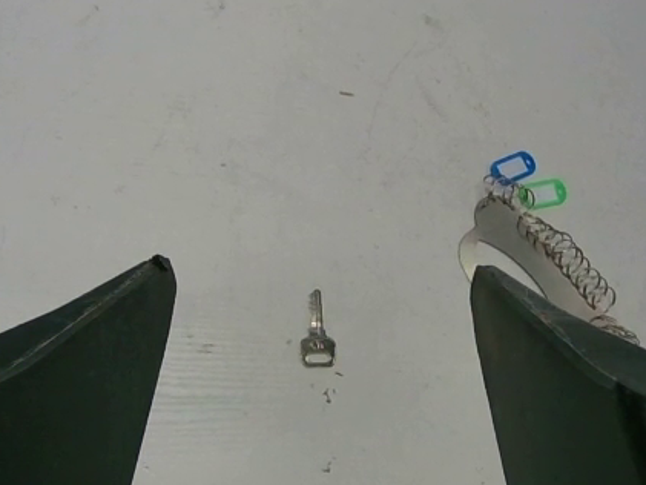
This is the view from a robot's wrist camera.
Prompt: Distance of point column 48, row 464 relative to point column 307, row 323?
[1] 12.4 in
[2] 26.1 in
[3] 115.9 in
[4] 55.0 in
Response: [1]

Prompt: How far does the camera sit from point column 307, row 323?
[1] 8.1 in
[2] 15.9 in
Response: [2]

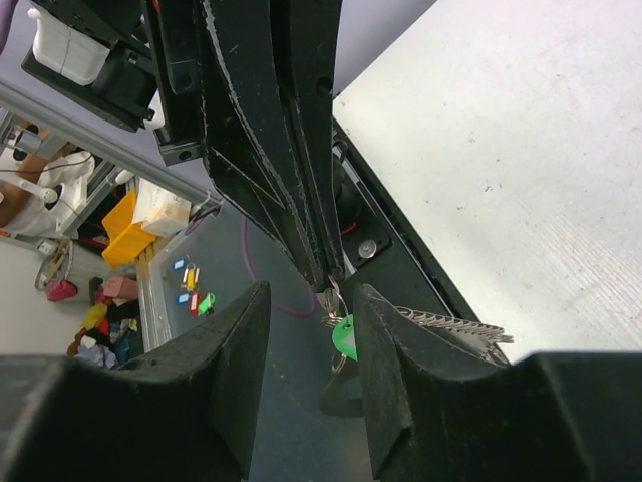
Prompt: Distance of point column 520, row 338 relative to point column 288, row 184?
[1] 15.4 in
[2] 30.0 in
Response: [1]

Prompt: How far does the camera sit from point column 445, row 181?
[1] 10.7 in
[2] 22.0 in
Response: [2]

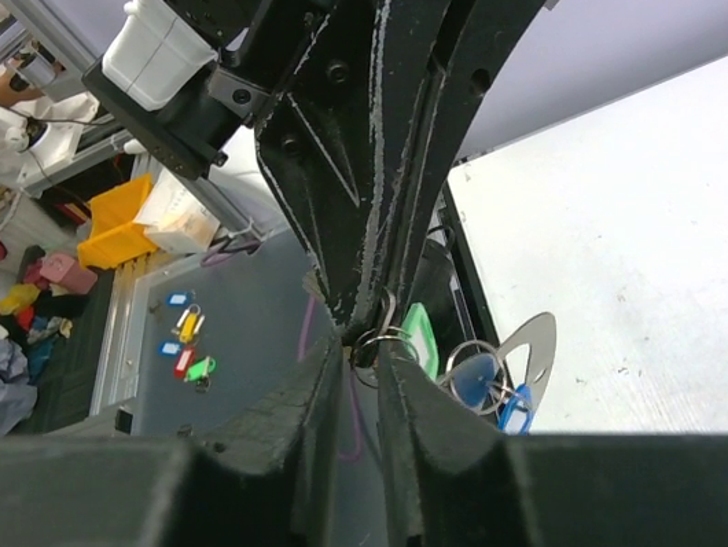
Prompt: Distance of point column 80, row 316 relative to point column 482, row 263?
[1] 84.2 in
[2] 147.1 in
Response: [1]

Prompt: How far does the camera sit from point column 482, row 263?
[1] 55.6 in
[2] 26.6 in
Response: [2]

